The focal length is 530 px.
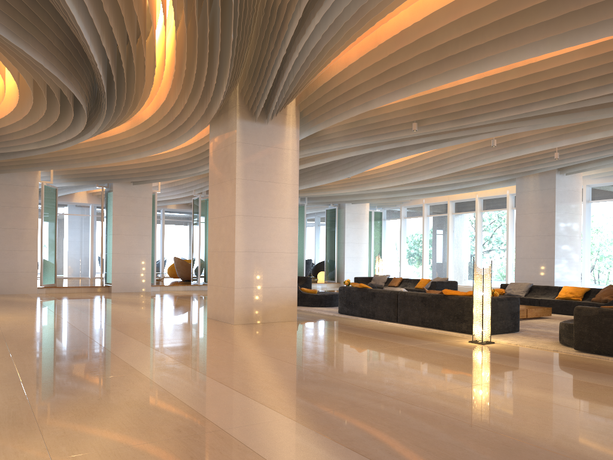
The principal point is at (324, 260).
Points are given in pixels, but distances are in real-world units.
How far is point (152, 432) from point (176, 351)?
3.07 m

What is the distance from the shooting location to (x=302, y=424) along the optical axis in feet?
11.9

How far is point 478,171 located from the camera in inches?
587

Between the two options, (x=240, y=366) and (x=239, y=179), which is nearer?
(x=240, y=366)

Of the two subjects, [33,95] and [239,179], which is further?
[33,95]

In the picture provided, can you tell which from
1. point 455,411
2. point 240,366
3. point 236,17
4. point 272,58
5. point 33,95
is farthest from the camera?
point 33,95

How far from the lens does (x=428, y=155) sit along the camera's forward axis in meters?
13.9

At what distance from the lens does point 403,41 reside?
6708 mm

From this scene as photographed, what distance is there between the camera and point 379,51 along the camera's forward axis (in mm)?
7185

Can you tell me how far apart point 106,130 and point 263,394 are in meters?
8.66

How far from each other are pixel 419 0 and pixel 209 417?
16.9 ft

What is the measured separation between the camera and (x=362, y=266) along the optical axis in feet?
74.3

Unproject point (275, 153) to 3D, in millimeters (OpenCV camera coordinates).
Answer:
(-890, -1912, 9487)

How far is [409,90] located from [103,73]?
4282 mm

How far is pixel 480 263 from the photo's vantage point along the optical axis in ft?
64.1

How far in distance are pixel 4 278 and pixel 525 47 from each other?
50.6 feet

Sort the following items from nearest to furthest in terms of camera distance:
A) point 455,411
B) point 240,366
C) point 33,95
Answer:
point 455,411
point 240,366
point 33,95

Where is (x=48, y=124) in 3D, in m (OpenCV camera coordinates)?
(-5.45, -2.68, 10.45)

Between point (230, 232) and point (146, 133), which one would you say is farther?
point (146, 133)

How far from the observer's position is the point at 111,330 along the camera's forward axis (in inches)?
320

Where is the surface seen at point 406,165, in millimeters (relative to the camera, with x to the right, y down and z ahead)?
(2343, -2738, 15300)

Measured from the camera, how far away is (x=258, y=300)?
367 inches

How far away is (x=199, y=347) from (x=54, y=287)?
1186 centimetres
